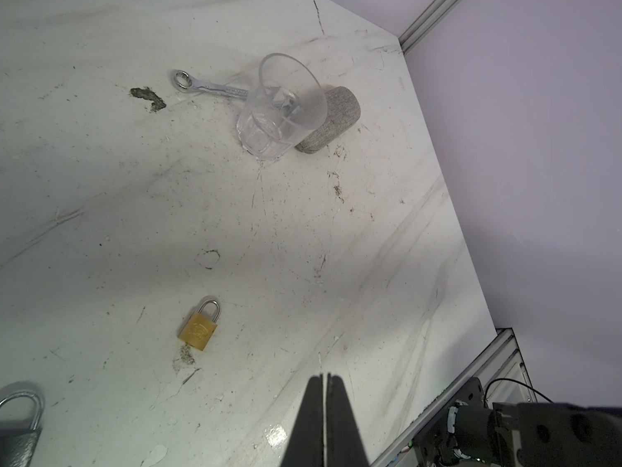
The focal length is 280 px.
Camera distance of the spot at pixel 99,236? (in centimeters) 24.9 centimeters
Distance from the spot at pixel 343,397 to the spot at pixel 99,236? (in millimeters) 255 millimeters
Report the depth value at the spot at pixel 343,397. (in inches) 3.2 inches
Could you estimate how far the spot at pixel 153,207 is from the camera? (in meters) 0.278 meters
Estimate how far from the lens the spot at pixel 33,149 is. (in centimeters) 24.1 centimeters
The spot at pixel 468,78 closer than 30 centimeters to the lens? no
